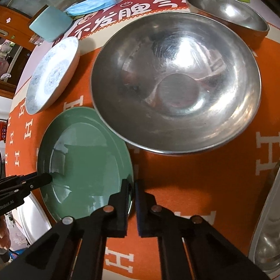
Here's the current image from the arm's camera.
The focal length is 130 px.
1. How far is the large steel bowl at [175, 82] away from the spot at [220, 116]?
50 millimetres
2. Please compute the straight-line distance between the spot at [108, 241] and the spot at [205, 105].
190 millimetres
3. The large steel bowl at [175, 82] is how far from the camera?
102 millimetres
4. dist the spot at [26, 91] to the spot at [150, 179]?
439 millimetres
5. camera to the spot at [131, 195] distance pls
112 millimetres
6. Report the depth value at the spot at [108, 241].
134 millimetres
